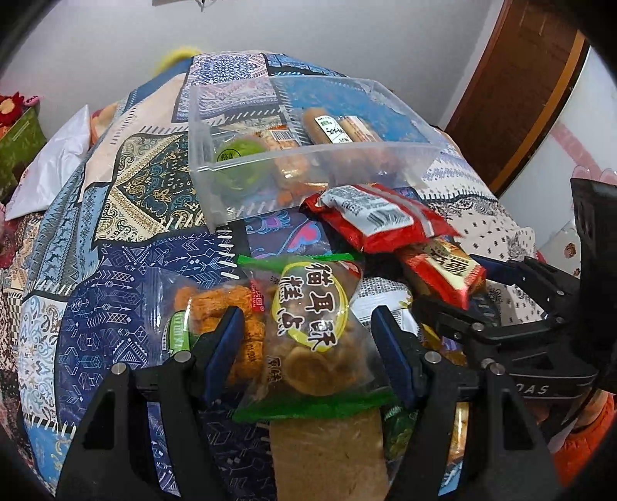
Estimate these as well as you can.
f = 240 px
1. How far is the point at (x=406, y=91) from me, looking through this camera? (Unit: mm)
1416mm
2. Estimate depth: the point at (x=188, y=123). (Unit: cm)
16cm
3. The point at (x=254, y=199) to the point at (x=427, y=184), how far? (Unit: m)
0.22m
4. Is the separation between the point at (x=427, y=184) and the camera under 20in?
yes
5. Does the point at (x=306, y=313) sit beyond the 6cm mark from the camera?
yes
